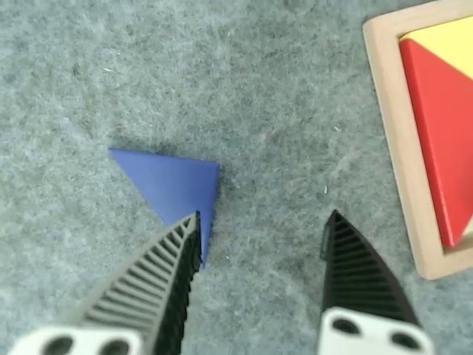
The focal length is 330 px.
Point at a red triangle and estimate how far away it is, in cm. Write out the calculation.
Pixel: (440, 90)
Edge pixels: (434, 54), (469, 218)
Apparent size = sqrt((469 - 434)^2 + (218 - 54)^2) = 168 px
True size: about 7.6 cm
Distance = focal length * true size / apparent size = 330 * 7.6 / 168 = 14.9 cm
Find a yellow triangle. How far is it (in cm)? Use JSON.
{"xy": [448, 40], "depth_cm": 14.8}
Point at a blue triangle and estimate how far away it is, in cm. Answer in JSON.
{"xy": [178, 186], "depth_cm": 14.3}
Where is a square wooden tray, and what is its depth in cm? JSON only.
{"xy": [437, 262], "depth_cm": 15.6}
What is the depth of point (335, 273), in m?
0.094
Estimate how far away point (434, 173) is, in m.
0.152
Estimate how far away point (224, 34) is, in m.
0.150
